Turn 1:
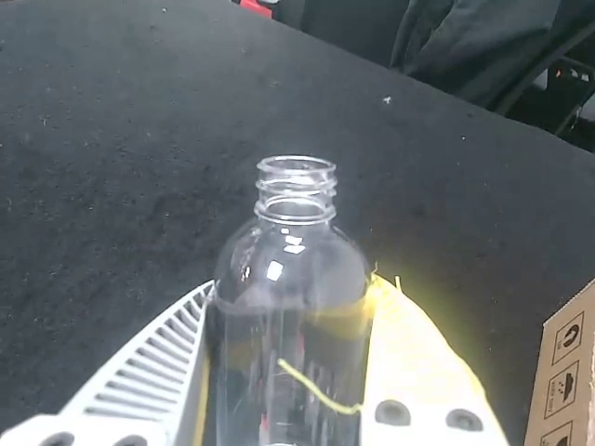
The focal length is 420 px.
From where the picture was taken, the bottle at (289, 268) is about 10.3 cm away.
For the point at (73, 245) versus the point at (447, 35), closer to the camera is the point at (73, 245).
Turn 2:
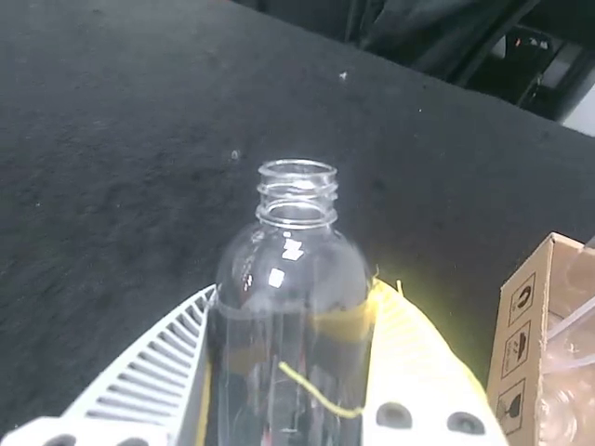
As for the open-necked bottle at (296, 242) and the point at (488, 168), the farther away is the point at (488, 168).
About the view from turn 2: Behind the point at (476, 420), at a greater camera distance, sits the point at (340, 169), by 23.2 cm.
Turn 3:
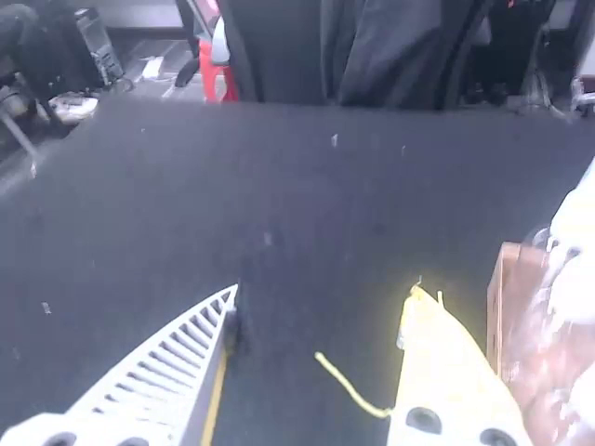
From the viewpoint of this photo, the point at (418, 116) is 56.7 cm away.
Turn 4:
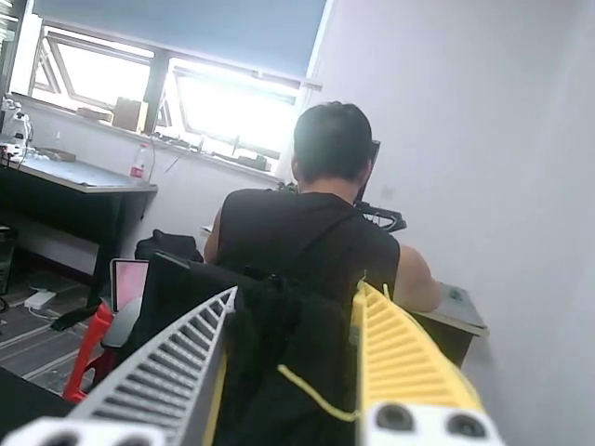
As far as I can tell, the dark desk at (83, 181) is 217.7 cm from the camera.
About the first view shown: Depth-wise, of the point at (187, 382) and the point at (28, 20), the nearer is the point at (187, 382).
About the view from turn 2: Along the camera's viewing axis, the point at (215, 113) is 32.4 cm out.
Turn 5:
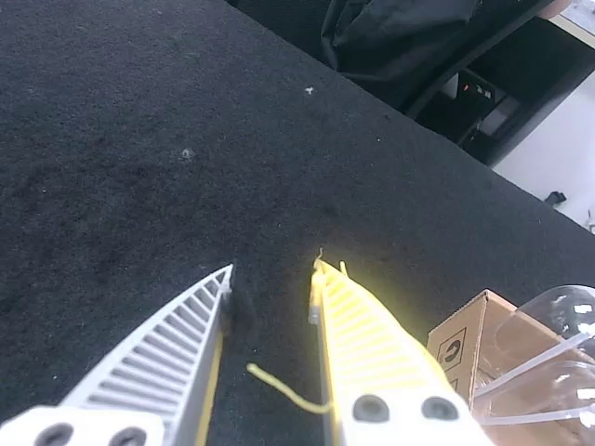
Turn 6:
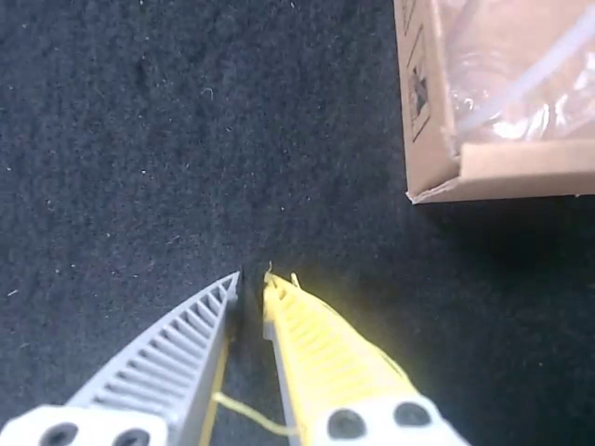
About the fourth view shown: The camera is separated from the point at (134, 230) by 285.3 cm.
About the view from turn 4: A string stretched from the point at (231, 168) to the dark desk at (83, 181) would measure 85.6 cm.
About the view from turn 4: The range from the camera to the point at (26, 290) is 257.6 cm.
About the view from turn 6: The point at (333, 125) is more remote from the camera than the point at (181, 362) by 6.2 cm.
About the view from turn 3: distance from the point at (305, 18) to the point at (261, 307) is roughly 48.4 cm
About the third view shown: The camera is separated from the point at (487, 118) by 54.2 cm.
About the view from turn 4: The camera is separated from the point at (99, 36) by 277.4 cm.
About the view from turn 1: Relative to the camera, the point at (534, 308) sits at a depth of 25.8 cm.
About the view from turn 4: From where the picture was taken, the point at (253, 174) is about 260.9 cm away.
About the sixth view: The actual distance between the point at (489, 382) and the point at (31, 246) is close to 17.2 cm.
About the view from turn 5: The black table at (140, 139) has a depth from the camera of 32.7 cm.
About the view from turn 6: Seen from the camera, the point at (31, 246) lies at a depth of 16.2 cm.
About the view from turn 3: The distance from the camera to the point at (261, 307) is 39.7 cm.
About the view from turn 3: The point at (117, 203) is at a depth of 53.8 cm.
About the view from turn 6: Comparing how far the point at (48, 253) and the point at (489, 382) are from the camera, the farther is the point at (48, 253).
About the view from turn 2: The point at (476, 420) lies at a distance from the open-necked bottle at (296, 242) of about 5.2 cm.
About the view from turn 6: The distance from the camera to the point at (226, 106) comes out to 16.0 cm.
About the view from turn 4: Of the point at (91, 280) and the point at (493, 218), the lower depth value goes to the point at (493, 218).
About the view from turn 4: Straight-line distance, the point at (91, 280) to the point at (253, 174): 129.8 cm.
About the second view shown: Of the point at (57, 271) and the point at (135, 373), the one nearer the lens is the point at (135, 373).
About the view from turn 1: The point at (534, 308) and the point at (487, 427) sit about 21.8 cm from each other.
